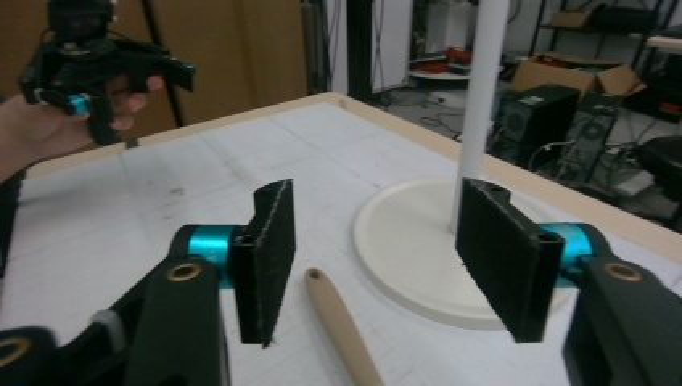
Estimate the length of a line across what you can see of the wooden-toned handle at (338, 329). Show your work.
True span ≈ 2.0 cm
Endpoints: (328, 335), (352, 323)
Span in pixels = sqrt((352 - 328)^2 + (335 - 323)^2) = 27 px
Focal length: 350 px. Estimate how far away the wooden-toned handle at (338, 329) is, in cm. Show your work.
Depth = focal length * true span / span in pixels = 350 * 2.0 / 27 = 25.9 cm
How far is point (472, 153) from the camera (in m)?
0.29
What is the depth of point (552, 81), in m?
2.19
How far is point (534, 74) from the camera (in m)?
2.29
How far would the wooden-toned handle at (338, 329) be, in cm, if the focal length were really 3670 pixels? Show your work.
Depth = focal length * true span / span in pixels = 3670 * 2.0 / 27 = 271.9 cm
